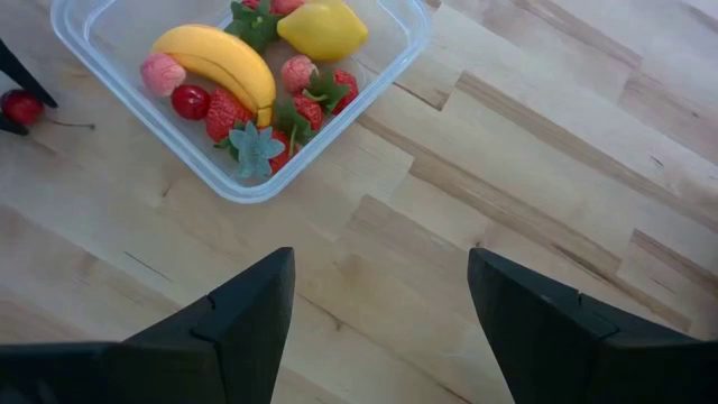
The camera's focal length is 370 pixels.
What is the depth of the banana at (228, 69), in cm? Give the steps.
True size ≈ 8.4 cm
Edge pixels: (170, 29), (274, 100)
Apparent size = sqrt((274 - 170)^2 + (100 - 29)^2) = 126 px
Depth = focal length * true size / apparent size = 370 * 8.4 / 126 = 24.7 cm
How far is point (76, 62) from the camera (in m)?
0.265
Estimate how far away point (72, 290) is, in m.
0.242
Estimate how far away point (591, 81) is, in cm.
31.1
